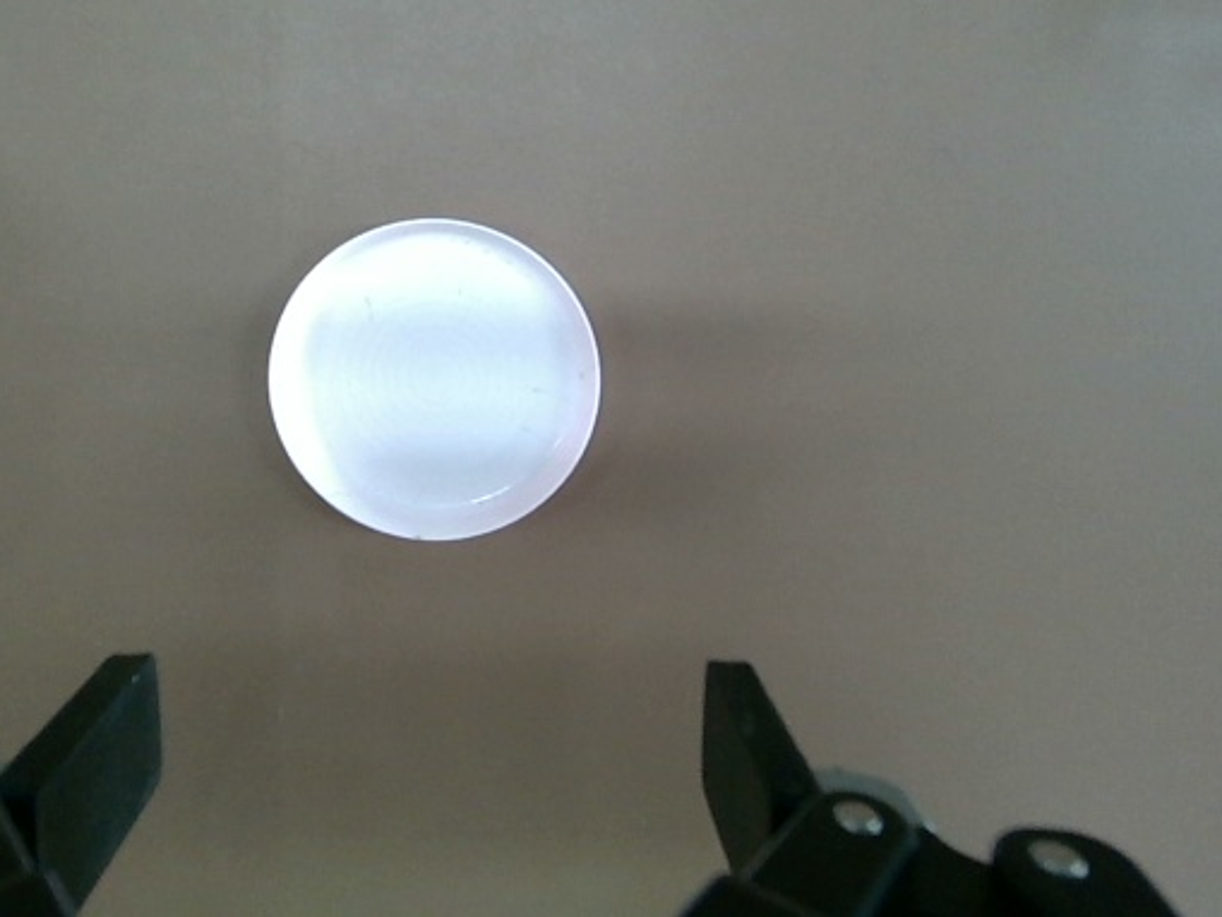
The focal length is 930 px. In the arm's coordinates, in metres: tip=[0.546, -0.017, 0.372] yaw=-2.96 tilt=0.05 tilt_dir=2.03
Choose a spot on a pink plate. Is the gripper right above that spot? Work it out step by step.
Pink plate: at (433, 378)
Where the gripper would land: (468, 341)
Offset right in the picture ≈ -0.020 m
Offset up in the picture ≈ -0.021 m
Picture right, in the arm's axes = (cos(yaw), sin(yaw)) = (cos(-2.96), sin(-2.96)) = (-0.984, -0.181)
Picture up, in the arm's axes = (-sin(yaw), cos(yaw)) = (0.181, -0.984)
Move = offset right × picture right + offset up × picture up = -0.020 × (-0.984, -0.181) + (-0.021) × (0.181, -0.984) = (0.016, 0.024) m
Target = tip + move = (0.546, -0.017) + (0.016, 0.024) = (0.562, 0.007) m
Distance to move = √(0.016² + 0.024²) = 0.029 m
Lined up (within 0.02 m)? 0.029 ≥ 0.02, so no
